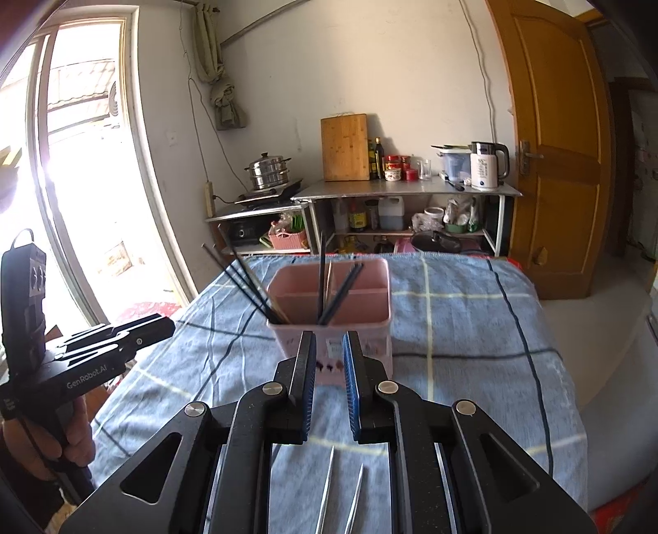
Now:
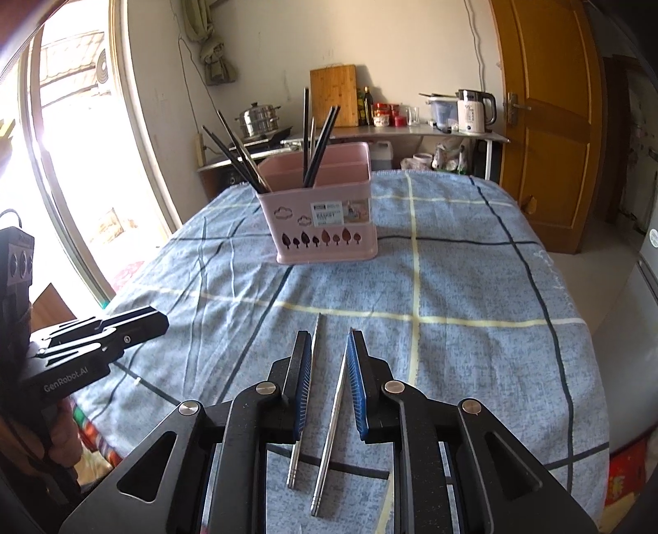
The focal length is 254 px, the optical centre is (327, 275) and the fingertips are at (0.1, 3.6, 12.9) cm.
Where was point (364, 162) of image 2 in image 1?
[384, 290]
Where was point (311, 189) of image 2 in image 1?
[327, 328]
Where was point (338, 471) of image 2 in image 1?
out of view
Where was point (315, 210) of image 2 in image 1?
[330, 345]
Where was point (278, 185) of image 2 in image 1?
[290, 307]
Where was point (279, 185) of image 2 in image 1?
[291, 308]
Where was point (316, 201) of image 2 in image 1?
[331, 338]
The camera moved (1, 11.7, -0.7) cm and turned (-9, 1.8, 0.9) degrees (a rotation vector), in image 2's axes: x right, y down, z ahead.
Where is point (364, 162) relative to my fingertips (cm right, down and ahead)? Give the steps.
In image 1: (384, 290)
Lens distortion: too large to triangulate
Estimated depth: about 30.3 cm
Right of the camera: about 4.7 cm
Down from the camera: about -14.6 cm
From the fingertips = (right, down, depth) - fingertips = (4.7, -14.6, 30.3) - (0.1, 3.6, 12.9) = (4.6, -18.2, 17.4) cm
Between the fingers? no
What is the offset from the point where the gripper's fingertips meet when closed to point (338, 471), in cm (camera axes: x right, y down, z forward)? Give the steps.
In image 1: out of view, so can't triangulate
Estimated depth: about 14.7 cm
Right of the camera: about 0.8 cm
Down from the camera: about 14.6 cm
From the fingertips = (right, down, depth) - fingertips = (0.8, 14.6, 14.7) - (0.1, 3.6, 12.9) = (0.7, 11.0, 1.8) cm
Between the fingers? no
